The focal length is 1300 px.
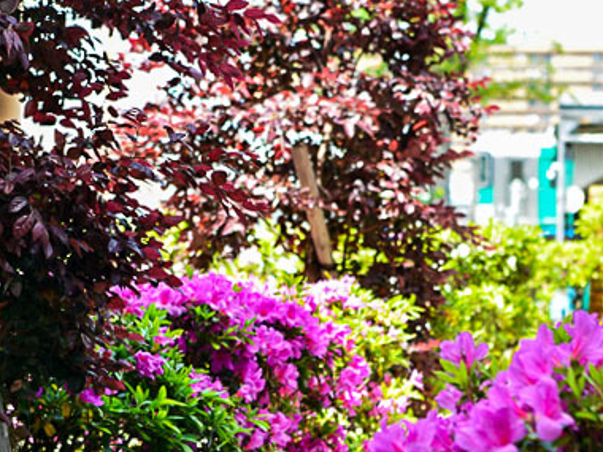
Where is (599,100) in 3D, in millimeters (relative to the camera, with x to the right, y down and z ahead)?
(4007, -1685, 17646)

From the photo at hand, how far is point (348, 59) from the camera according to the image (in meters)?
8.03

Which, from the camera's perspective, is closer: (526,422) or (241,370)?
(526,422)

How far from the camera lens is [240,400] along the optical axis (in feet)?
18.1

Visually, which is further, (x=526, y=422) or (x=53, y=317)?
(x=53, y=317)

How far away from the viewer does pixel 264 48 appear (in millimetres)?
8003

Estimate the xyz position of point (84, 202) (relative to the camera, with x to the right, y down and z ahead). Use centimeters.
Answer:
(-63, -7, 376)

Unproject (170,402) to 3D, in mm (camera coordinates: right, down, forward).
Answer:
(-470, 633, 4626)

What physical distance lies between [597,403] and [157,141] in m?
2.46

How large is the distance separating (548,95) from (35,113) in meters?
17.9

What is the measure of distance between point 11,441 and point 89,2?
1513mm

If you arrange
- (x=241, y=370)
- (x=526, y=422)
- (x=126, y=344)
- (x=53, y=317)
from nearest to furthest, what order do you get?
(x=526, y=422), (x=53, y=317), (x=126, y=344), (x=241, y=370)

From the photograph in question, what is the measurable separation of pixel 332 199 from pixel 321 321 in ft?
5.80

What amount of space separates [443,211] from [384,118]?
0.67 m

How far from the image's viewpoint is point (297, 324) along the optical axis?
602cm

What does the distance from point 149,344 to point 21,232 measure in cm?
132

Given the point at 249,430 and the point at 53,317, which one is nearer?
the point at 53,317

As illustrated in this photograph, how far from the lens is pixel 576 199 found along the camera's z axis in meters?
16.5

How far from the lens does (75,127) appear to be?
13.3 feet

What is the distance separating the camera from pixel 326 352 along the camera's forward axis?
6.25m

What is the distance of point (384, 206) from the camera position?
770cm

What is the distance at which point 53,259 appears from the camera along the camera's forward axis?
3.81 m

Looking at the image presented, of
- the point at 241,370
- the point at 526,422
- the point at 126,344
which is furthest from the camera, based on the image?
the point at 241,370
